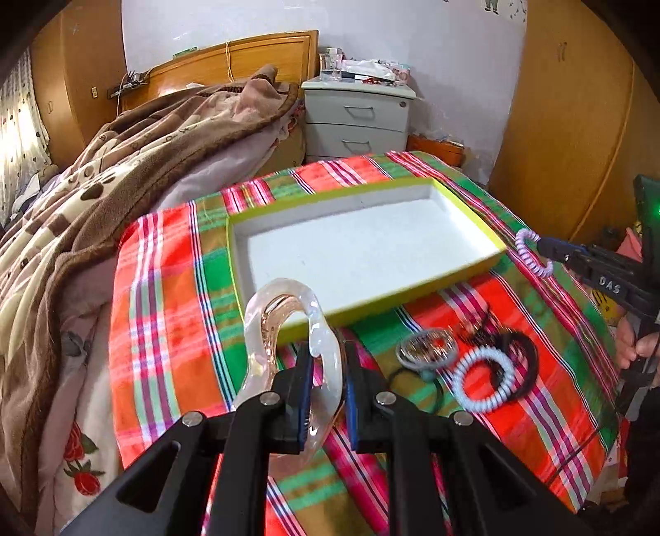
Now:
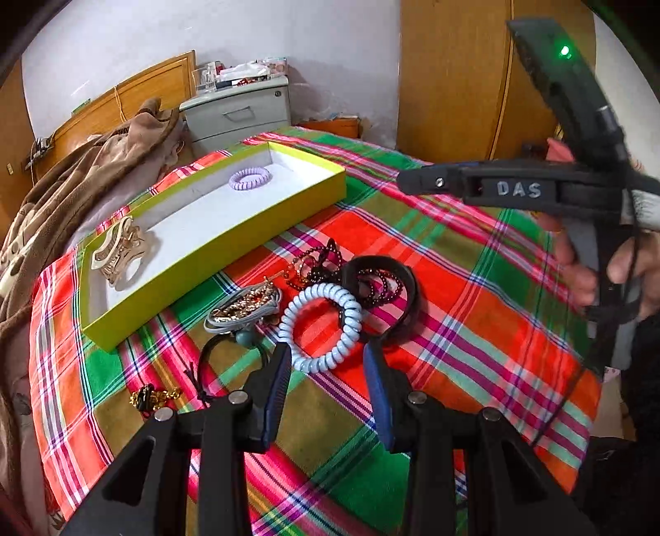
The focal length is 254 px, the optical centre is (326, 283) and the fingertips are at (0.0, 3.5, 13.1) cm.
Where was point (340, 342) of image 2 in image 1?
[498, 395]
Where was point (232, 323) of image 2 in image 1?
[426, 364]
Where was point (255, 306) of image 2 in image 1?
[440, 352]
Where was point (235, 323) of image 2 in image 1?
[428, 364]
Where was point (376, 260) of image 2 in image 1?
[520, 334]
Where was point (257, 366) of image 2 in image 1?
[432, 397]
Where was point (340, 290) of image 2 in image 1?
[503, 357]
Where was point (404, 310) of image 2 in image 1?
[524, 377]
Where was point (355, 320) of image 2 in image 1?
[511, 382]
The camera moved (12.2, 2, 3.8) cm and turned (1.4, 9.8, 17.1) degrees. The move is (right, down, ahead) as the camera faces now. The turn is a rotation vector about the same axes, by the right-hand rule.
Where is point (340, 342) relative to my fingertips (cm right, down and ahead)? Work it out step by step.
In image 1: (498, 395)
Lens distortion: too large to triangulate
Depth by eye: about 13.5 cm
Right of the camera = (x - centre x) * depth / focal length = (340 - 326) * 13.5 / 254 = 0.7 cm
Down from the camera = (y - centre y) * depth / focal length = (342 - 283) * 13.5 / 254 = 3.1 cm
From the fingertips = (right, down, depth) - fingertips = (0.7, 3.1, 13.5) - (0.0, 3.5, 13.1) = (0.7, -0.4, 0.4) cm
Between the fingers? maybe
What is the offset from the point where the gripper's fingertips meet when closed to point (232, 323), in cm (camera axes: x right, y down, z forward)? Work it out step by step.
In image 1: (426, 364)
Lens distortion: too large to triangulate
Depth by eye: about 14.5 cm
Right of the camera: about -5.6 cm
Down from the camera: about 2.4 cm
From the fingertips = (right, down, depth) - fingertips = (-5.6, 2.4, 14.5) - (0.0, 3.5, 13.1) = (-5.6, -1.1, 1.4) cm
Between the fingers? no
